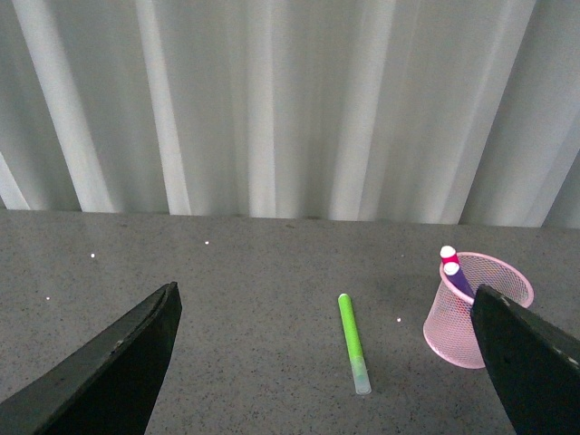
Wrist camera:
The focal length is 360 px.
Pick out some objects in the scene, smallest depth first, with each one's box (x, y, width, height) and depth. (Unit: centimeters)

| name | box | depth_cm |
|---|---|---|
| green marker | [338, 294, 34, 101] | 36.7 |
| purple marker | [443, 262, 32, 36] | 37.0 |
| red marker | [440, 246, 19, 19] | 37.4 |

